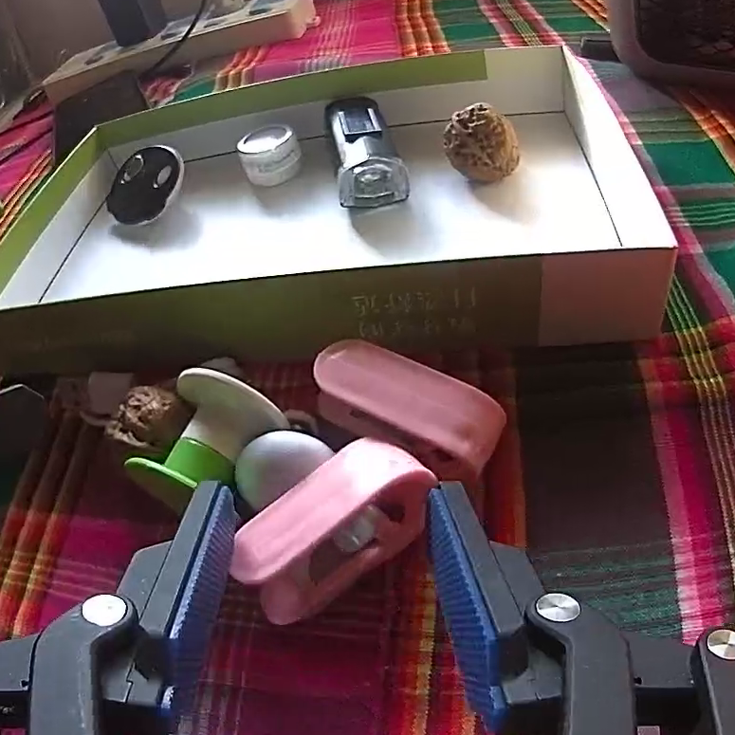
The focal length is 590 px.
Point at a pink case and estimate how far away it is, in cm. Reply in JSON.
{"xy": [278, 546], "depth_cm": 11.6}
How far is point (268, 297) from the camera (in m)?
0.160
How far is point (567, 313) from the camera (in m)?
0.149
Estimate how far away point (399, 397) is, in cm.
13.6
